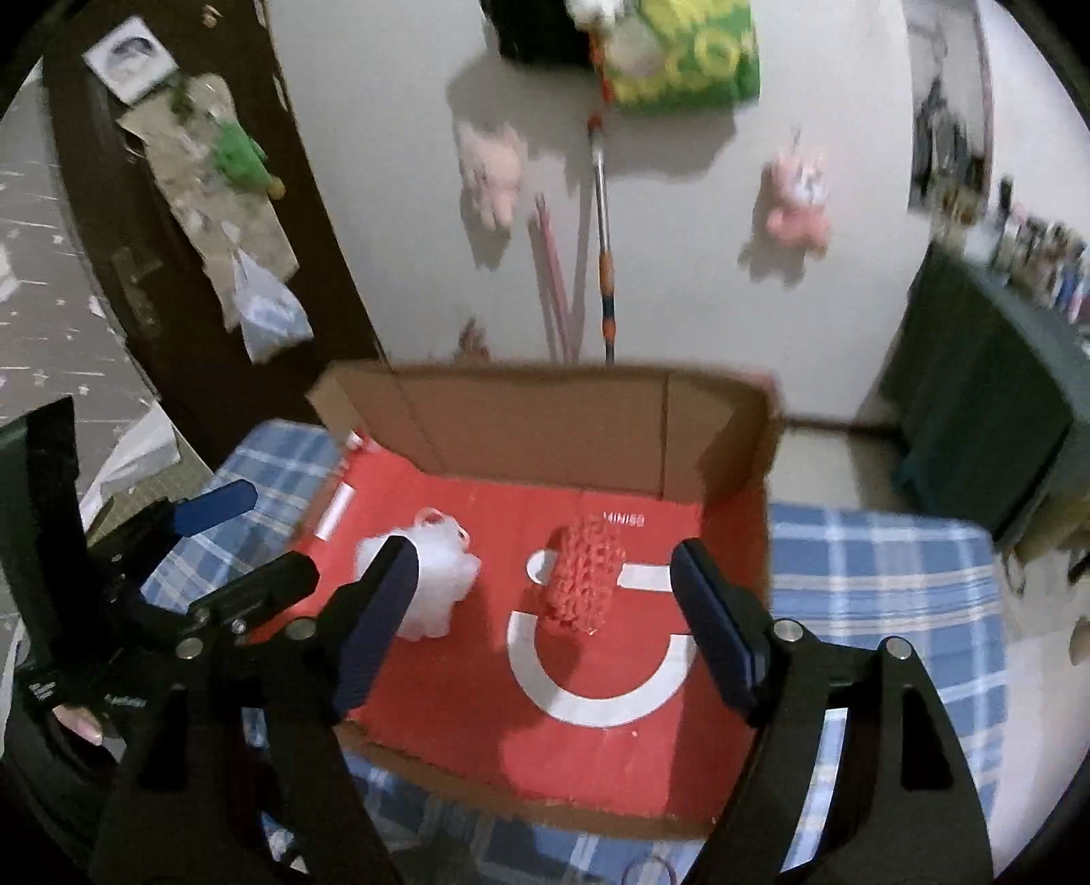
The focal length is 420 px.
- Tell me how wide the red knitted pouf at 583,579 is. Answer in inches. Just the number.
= 1.8
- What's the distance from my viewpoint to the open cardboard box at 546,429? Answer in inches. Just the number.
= 12.9
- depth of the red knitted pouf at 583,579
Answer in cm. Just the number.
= 27.3
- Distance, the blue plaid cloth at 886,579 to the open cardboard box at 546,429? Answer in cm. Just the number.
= 31.9
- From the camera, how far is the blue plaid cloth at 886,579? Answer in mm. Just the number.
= 245
